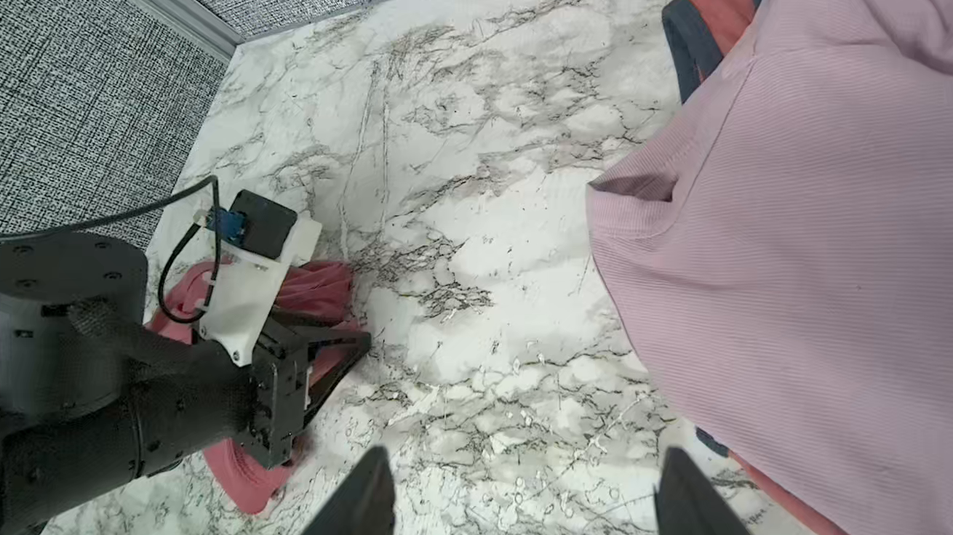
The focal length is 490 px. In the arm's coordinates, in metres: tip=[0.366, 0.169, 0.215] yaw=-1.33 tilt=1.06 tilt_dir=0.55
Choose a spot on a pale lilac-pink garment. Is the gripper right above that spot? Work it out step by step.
Pale lilac-pink garment: pixel (919, 246)
Spot straight below the gripper: (709, 486)
Gap right in the picture ≈ 0.101 m
Gap up in the picture ≈ 0.069 m
Picture right, in the arm's axes = (cos(yaw), sin(yaw)) = (cos(-1.33), sin(-1.33)) = (0.238, -0.971)
Picture up, in the arm's axes = (-sin(yaw), cos(yaw)) = (0.971, 0.238)
Move = gap right · picture right + gap up · picture up = 0.101 · (0.238, -0.971) + 0.069 · (0.971, 0.238) = (0.091, -0.082) m
Goal = tip + move = (0.366, 0.169) + (0.091, -0.082) = (0.457, 0.087) m
Distance to move = √(0.091² + (-0.082)²) = 0.122 m
Lined up (within 0.02 m)? 0.122 ≥ 0.02, so no
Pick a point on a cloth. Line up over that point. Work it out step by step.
Cloth: pixel (317, 286)
Spot straight below the gripper: (709, 486)
Gap right in the picture ≈ -0.284 m
Gap up in the picture ≈ 0.141 m
Picture right, in the arm's axes = (cos(yaw), sin(yaw)) = (cos(-1.33), sin(-1.33)) = (0.238, -0.971)
Picture up, in the arm's axes = (-sin(yaw), cos(yaw)) = (0.971, 0.238)
Move = gap right · picture right + gap up · picture up = -0.284 · (0.238, -0.971) + 0.141 · (0.971, 0.238) = (0.069, 0.309) m
Goal = tip + move = (0.366, 0.169) + (0.069, 0.309) = (0.435, 0.478) m
Distance to move = √(0.069² + 0.309²) = 0.317 m
Lined up to begin with (within 0.02 m)? 0.317 ≥ 0.02, so no
